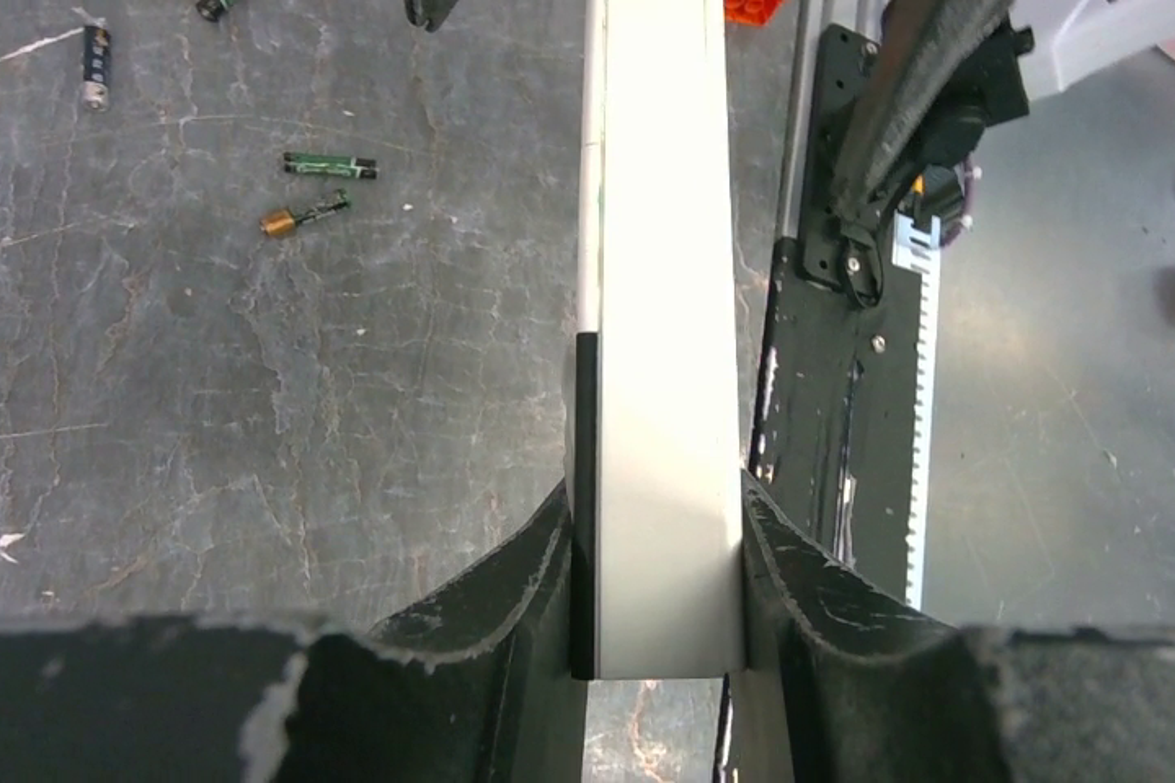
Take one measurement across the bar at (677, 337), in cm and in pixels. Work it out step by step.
True size: about 2.4 cm
Edge pixels: (577, 341), (735, 336)
Apparent size = sqrt((735 - 577)^2 + (341 - 336)^2) = 158 px
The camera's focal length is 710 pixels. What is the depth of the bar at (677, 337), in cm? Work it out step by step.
Distance from the camera = focal length * true size / apparent size = 710 * 2.4 / 158 = 10.8 cm
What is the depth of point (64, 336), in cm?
30.2
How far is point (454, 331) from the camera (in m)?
0.37
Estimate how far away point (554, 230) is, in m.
0.40
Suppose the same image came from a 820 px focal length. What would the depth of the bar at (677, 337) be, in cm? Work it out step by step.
Distance from the camera = focal length * true size / apparent size = 820 * 2.4 / 158 = 12.5 cm
